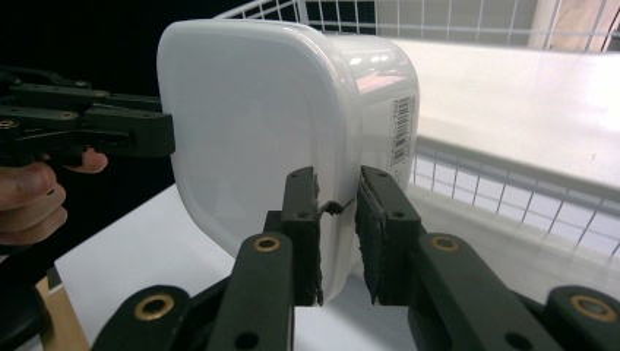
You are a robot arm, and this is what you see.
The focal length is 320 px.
As far as I can tell, the spot at 183,117 is 7in from the camera.
The estimated depth of the spot at 313,142 from the camera is 4in.
The estimated depth of the spot at 458,294 from the camera is 2in.
The camera is separated from the spot at 505,240 by 13in.
Of the spot at 258,139 and the spot at 455,182, the one sitting further away is the spot at 455,182.
The photo places the spot at 268,202 at a depth of 6in.
The real-world distance between the spot at 313,142 and the spot at 268,202 is approximately 2in.
